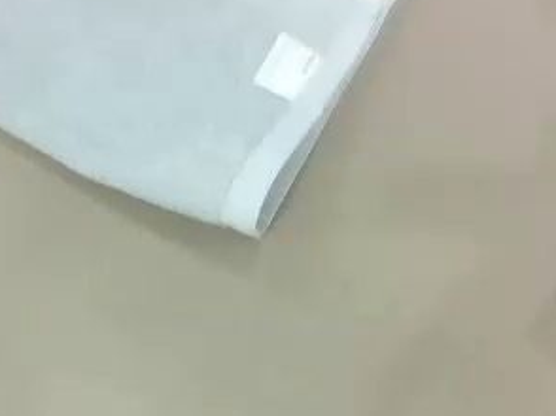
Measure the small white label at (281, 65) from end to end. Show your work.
True span ≈ 2.6 cm
Opposite edges: (267, 56), (308, 81)
Apparent span = √((308 − 267)² + (81 − 56)²) = 48 px
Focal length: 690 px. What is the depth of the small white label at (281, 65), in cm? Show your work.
Distance = focal length × true span / apparent span = 690 × 2.6 / 48 = 37.4 cm
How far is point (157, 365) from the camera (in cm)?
38.8
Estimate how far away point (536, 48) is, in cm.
34.4
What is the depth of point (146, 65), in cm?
37.3
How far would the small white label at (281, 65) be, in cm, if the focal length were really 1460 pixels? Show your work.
Distance = focal length × true span / apparent span = 1460 × 2.6 / 48 = 79.1 cm
